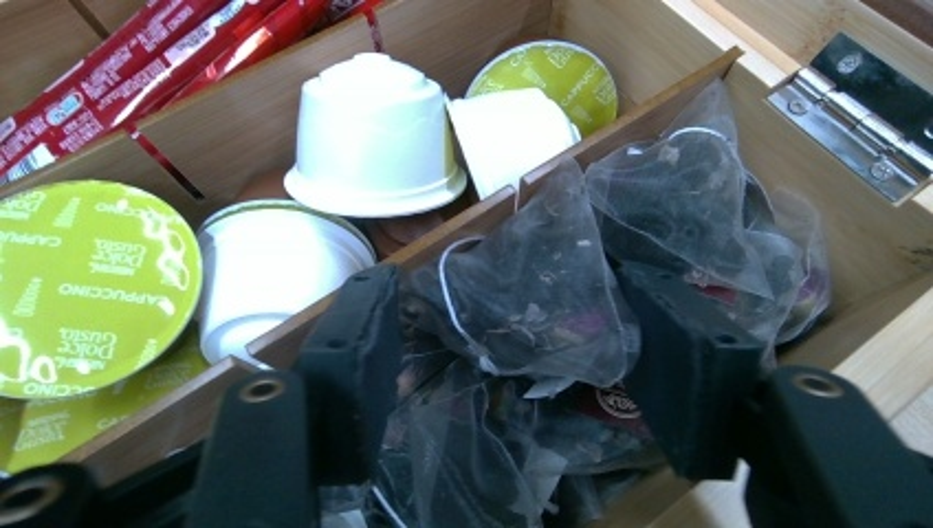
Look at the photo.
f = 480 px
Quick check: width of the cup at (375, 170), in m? 0.040 m
